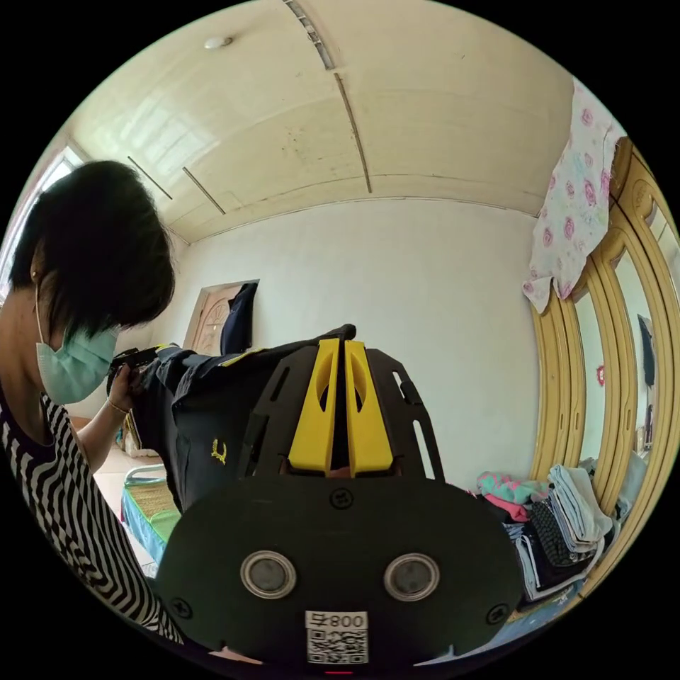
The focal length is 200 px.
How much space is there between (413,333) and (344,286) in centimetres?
83.8

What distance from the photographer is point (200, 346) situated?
8.598 ft

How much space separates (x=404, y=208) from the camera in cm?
198.4

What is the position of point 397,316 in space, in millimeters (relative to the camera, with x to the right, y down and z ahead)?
(540, -252, 1764)

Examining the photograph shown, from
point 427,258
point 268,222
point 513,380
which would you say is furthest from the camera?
point 268,222

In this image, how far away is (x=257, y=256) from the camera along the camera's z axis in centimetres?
247.9

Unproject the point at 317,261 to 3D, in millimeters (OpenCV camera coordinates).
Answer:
(-244, -957, 2159)

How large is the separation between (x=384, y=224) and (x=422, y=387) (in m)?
1.806

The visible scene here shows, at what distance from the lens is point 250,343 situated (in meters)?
2.180

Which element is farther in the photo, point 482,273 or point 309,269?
point 309,269

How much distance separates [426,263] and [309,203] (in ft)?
5.926

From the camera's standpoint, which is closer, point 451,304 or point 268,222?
point 451,304

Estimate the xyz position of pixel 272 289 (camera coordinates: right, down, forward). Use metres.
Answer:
(-0.800, -0.661, 2.256)

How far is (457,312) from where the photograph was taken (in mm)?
1615

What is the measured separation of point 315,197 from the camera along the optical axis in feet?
7.291

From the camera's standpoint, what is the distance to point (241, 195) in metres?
2.123

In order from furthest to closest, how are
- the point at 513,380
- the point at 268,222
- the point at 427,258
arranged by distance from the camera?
the point at 268,222
the point at 427,258
the point at 513,380

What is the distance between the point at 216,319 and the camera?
254.6cm

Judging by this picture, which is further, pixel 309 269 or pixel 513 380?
pixel 309 269

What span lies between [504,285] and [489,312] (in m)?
0.379

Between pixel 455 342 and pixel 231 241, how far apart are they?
3.501 m

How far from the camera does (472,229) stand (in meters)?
1.699

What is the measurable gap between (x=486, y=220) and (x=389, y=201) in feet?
3.974
